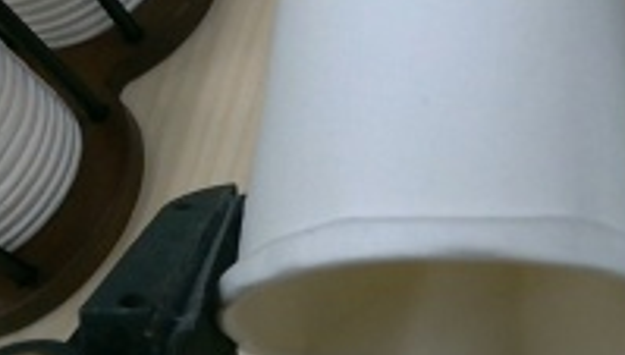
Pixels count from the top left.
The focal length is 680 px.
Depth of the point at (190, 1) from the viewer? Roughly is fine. 11 inches
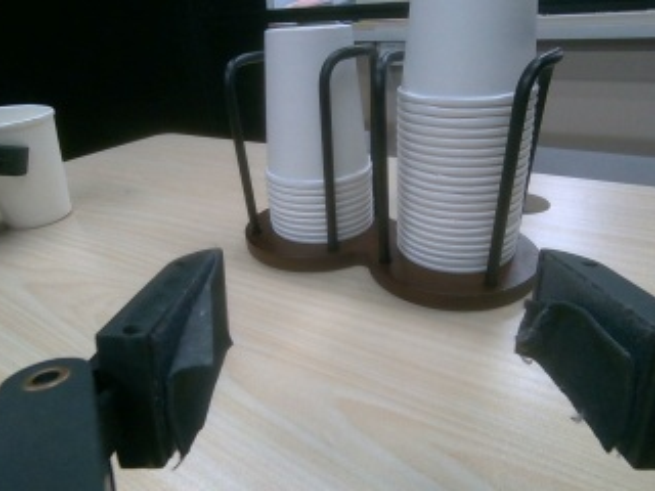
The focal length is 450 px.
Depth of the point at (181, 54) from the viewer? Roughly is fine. 61 inches
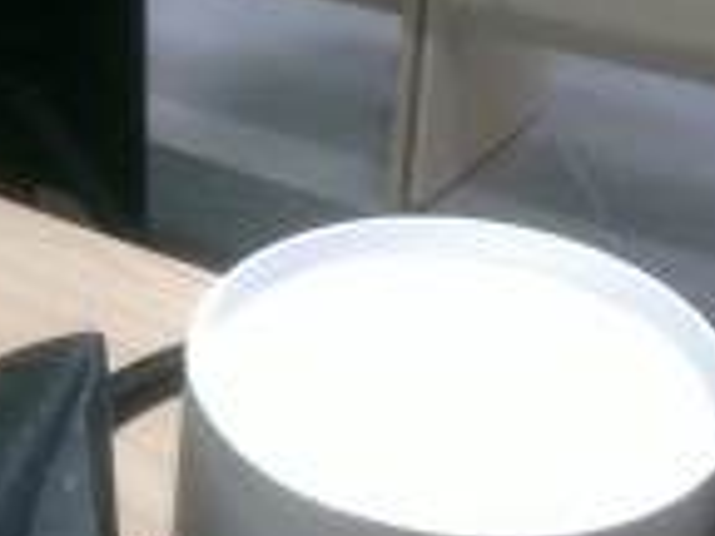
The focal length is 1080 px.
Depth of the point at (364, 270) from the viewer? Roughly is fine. 5 inches
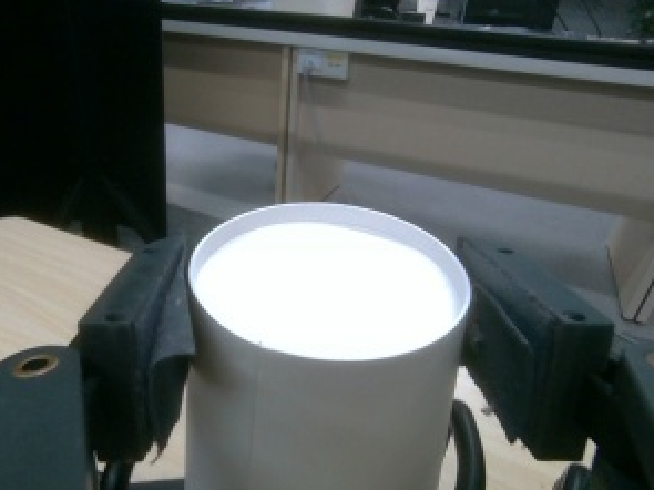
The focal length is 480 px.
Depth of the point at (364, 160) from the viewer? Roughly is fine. 66 inches
